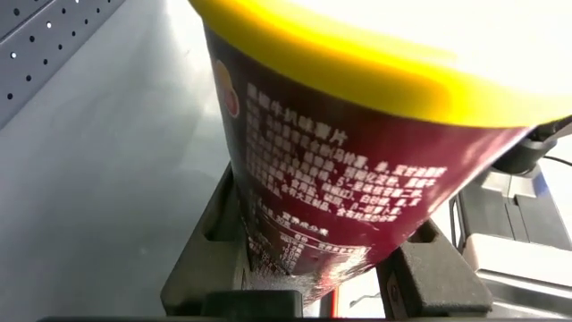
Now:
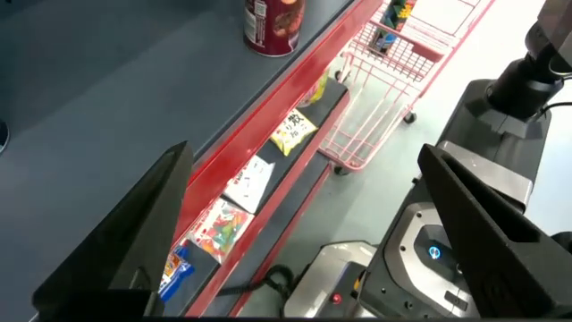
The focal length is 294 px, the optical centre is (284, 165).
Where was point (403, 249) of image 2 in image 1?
out of view
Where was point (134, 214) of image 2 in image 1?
on the gripper
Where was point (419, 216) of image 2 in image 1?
out of view
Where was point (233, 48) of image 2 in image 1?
out of view
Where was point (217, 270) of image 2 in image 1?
out of view
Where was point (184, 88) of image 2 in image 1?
out of view
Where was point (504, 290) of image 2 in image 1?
on the gripper
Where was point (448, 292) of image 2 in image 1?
out of view
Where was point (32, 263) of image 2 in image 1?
out of view
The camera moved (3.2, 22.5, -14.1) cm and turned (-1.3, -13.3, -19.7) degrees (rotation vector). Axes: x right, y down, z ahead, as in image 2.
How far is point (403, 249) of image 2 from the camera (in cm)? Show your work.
Same point in image 1: out of view, so can't triangulate
Estimated depth: about 38.5 cm
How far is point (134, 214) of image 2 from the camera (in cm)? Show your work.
Same point in image 1: it moves with the camera, so can't triangulate
Estimated depth: about 8.5 cm
